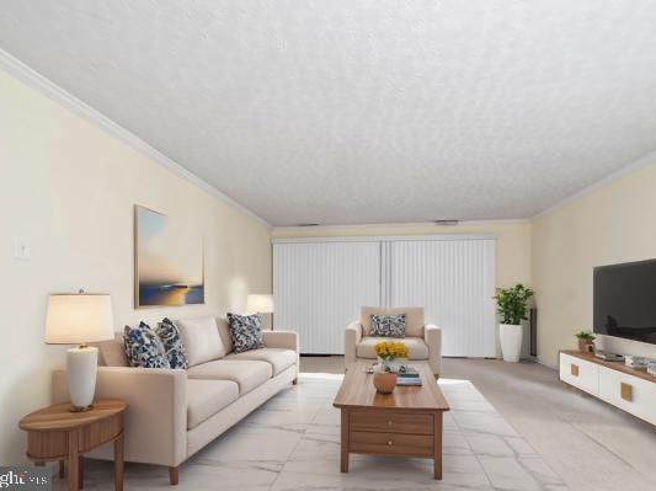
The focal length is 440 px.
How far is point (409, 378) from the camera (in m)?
3.689
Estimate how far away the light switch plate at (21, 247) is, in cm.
268.0
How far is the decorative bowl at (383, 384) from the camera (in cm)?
332.2
